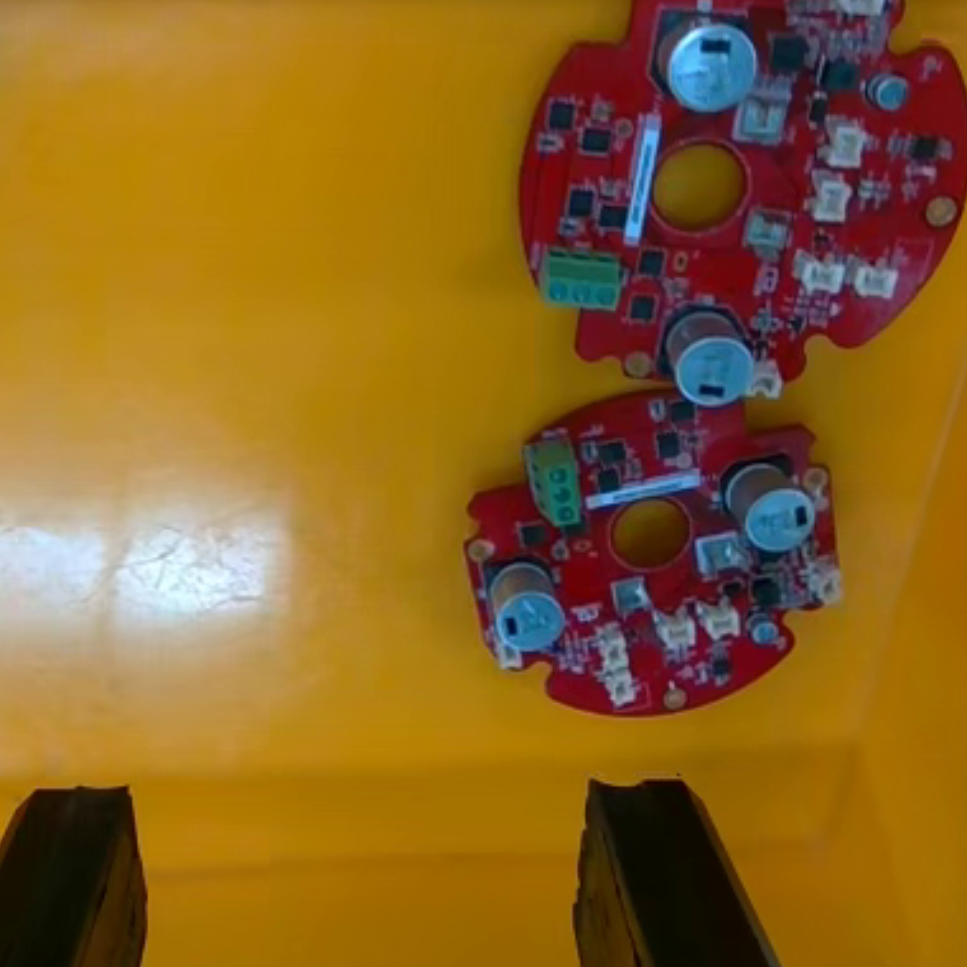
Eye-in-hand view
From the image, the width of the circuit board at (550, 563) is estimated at 9.0 cm.
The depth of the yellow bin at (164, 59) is 20.2 cm.
